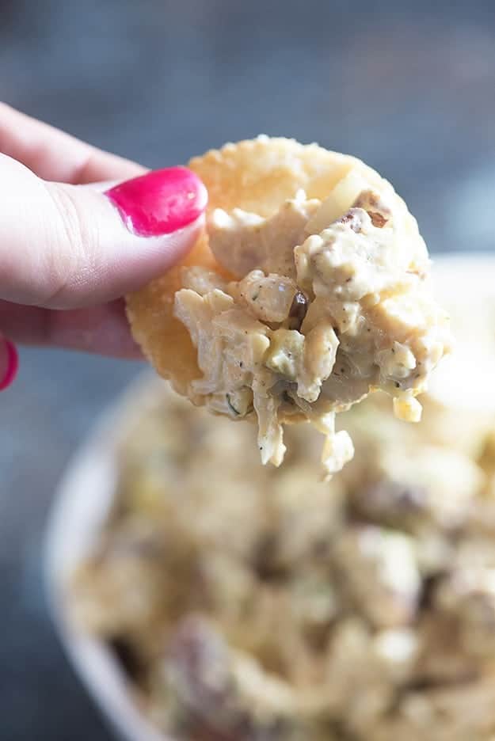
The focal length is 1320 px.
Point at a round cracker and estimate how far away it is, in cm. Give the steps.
Location: (229, 191)
Edge pixels: (143, 350), (298, 143)
Apparent size = sqrt((298 - 143)^2 + (350 - 143)^2) = 259 px
Actual size: about 4.1 cm
Distance from the camera = focal length * actual size / apparent size = 1320 * 4.1 / 259 = 20.9 cm
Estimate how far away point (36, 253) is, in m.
0.197
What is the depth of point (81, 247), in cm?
20.3
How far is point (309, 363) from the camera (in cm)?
18.3
